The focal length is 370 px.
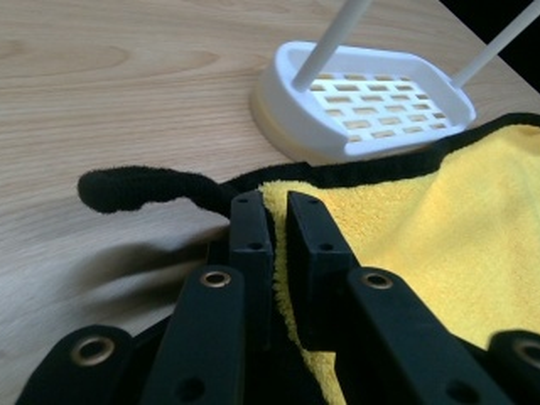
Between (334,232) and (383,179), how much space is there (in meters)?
0.11

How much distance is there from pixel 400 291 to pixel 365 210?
0.329ft

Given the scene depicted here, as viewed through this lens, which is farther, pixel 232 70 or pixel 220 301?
pixel 232 70

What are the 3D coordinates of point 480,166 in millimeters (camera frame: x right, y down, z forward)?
(141, -25, 260)

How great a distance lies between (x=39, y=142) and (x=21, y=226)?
0.03 m

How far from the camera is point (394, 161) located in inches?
7.75

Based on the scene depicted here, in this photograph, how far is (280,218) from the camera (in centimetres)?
10.3

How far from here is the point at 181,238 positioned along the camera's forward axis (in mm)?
121

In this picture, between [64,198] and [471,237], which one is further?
[471,237]

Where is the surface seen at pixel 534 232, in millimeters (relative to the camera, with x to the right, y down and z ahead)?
(165, 19, 243)

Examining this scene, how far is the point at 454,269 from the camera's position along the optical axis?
0.18 m

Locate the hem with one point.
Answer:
(297,176)

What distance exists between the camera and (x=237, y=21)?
0.23m

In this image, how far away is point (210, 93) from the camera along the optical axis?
0.17m

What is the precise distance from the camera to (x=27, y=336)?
8.7 centimetres

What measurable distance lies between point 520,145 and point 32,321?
0.36 m

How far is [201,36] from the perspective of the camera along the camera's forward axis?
0.20m

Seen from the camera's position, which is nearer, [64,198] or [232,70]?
[64,198]
